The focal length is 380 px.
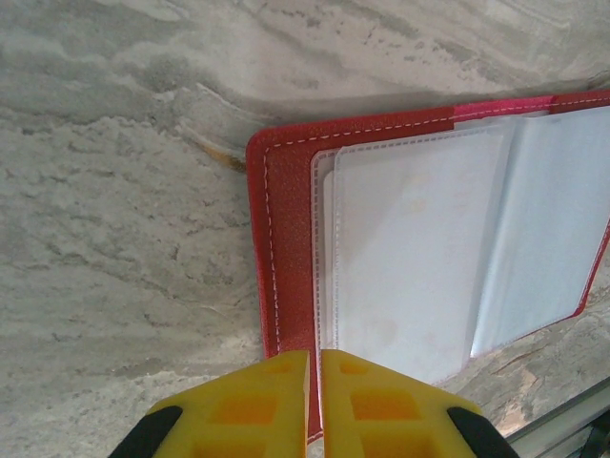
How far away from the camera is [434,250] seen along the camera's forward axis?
0.118 meters

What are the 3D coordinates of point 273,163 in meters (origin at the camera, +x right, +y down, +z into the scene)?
(-0.008, -0.015, 0.085)

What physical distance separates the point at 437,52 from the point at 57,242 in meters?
0.100

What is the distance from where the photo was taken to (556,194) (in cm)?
13.6

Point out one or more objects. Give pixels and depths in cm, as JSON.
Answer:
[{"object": "marble table", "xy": [105, 239], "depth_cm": 7.8}, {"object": "card holder", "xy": [286, 239], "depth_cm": 9.4}]

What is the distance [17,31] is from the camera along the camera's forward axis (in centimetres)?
6.0

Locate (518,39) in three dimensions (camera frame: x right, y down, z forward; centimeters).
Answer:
(6.0, -5.5, 10.7)

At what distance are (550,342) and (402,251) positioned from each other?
0.448ft

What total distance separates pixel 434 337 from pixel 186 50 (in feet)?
0.391

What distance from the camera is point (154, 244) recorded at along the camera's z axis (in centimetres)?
8.3

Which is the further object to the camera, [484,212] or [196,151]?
[484,212]

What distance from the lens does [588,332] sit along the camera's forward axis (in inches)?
8.29

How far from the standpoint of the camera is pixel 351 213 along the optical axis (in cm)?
9.9

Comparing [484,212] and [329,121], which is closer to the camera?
[329,121]

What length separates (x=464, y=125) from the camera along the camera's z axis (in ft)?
0.344

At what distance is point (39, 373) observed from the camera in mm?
83

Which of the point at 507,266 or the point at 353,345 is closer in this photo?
the point at 353,345

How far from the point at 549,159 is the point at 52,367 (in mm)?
156
